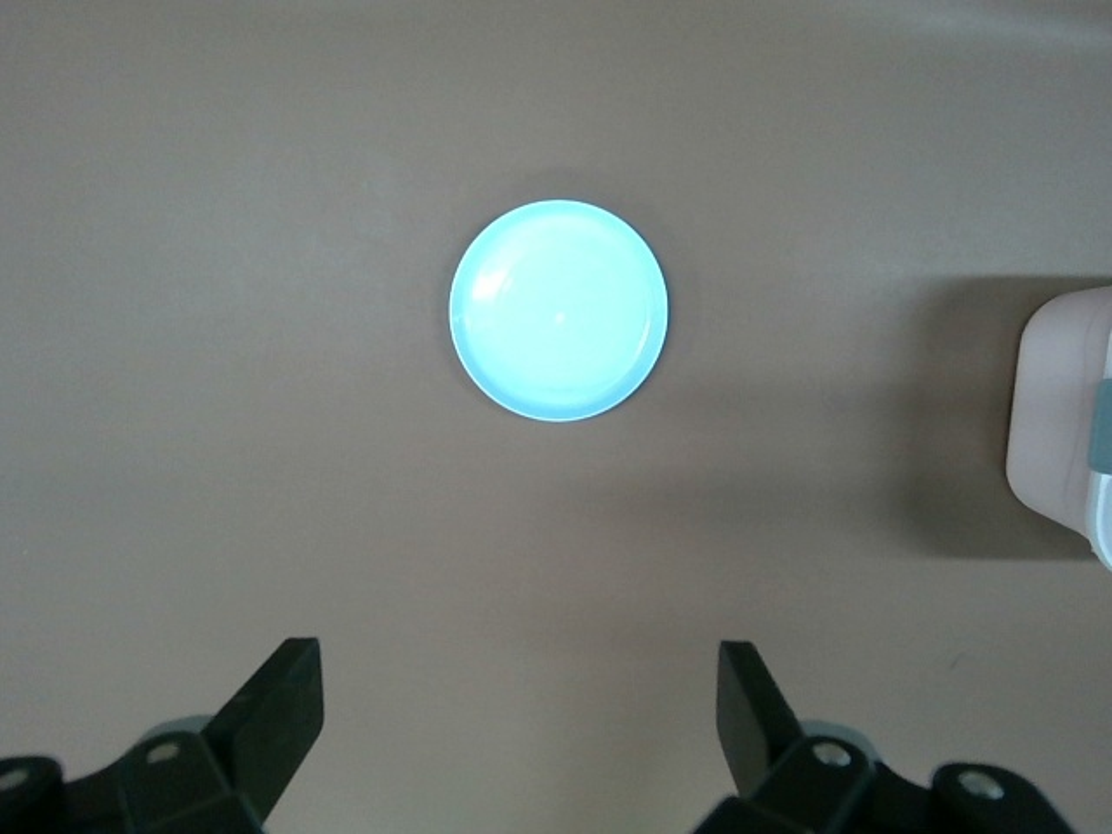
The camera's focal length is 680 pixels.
**How wide is the light blue plate located at (558, 304) from the gripper's point of view? Answer in centimetres. Answer in JSON.**
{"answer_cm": 18.4}

